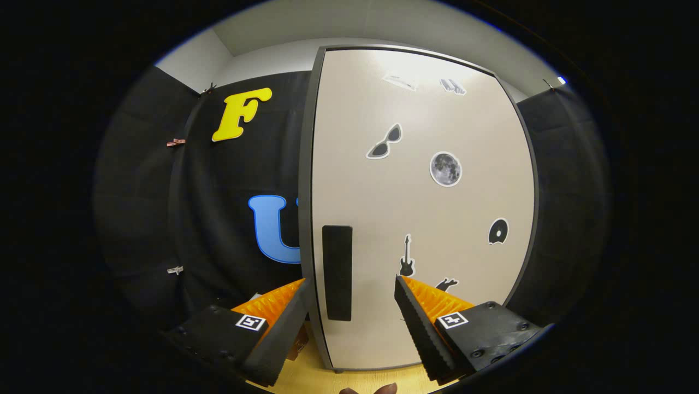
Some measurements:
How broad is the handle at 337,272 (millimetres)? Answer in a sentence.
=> The real width of the handle at 337,272 is roughly 33 mm.
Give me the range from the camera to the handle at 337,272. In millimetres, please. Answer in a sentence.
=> The handle at 337,272 appears at a camera distance of 192 mm.
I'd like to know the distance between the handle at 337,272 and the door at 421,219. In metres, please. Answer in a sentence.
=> The distance separating the handle at 337,272 and the door at 421,219 is roughly 0.119 m.
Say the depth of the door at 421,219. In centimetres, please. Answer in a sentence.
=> Seen from the camera, the door at 421,219 lies at a depth of 19.5 cm.
